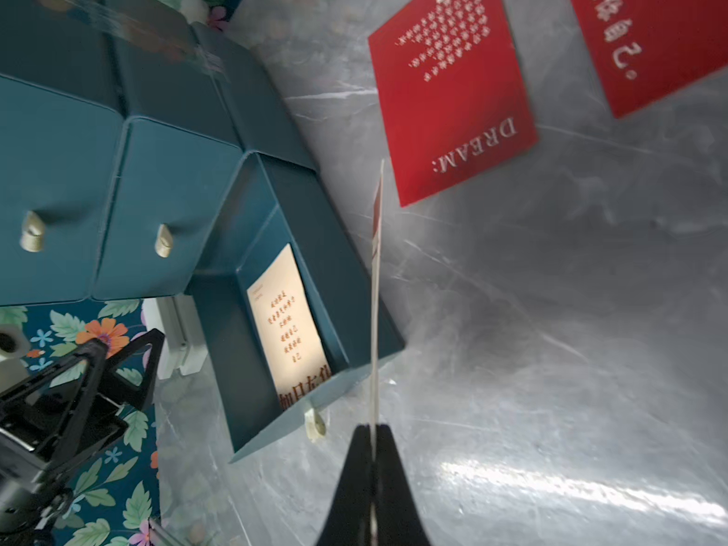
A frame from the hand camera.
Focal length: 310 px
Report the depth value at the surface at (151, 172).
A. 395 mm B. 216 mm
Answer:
B
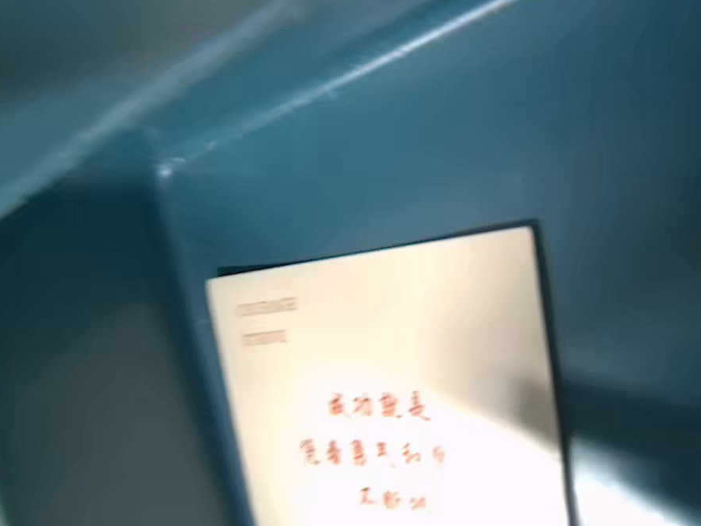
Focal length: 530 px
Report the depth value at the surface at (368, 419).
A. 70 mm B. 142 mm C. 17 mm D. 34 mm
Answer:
B
